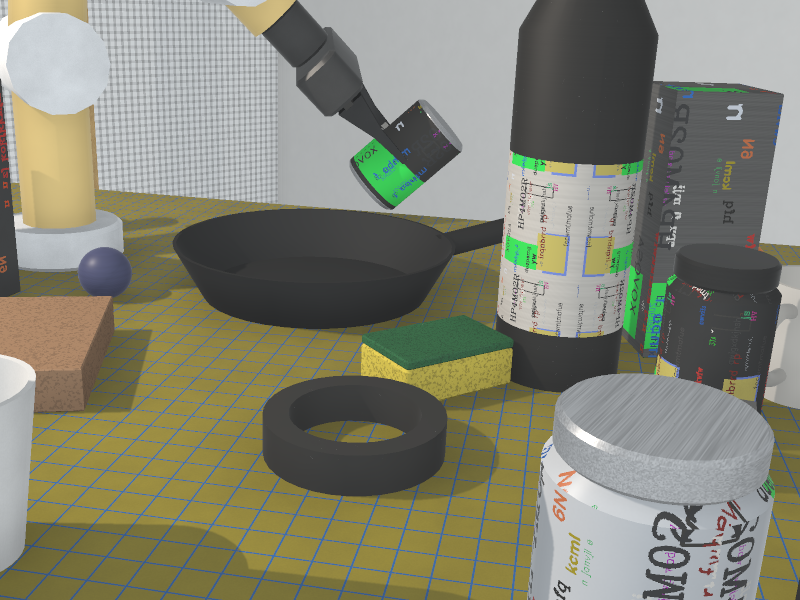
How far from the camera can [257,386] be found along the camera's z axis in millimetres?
625

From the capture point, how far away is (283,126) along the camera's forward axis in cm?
455.0

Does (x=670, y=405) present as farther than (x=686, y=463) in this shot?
Yes

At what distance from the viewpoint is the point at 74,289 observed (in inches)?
31.46

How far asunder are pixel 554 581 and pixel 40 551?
0.256 metres

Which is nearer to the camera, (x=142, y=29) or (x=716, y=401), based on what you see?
(x=716, y=401)

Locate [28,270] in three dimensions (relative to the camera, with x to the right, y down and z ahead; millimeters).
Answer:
(-332, -26, 843)

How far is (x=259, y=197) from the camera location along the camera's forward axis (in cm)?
461.7

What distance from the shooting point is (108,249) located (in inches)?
30.19

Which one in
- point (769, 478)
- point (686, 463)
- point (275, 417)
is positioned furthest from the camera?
point (275, 417)

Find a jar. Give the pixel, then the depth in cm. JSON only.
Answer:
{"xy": [651, 493], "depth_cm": 27.8}

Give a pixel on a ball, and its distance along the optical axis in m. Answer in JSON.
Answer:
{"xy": [105, 272], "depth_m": 0.755}

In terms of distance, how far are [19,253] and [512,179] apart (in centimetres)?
46.6

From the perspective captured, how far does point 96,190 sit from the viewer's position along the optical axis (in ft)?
3.814

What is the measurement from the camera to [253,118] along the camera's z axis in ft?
14.678

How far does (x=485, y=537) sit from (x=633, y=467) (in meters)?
0.200

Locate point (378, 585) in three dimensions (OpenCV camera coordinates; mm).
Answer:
(-10, 128, 424)

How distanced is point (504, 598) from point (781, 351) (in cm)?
30.7

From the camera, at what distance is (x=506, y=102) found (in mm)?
3492
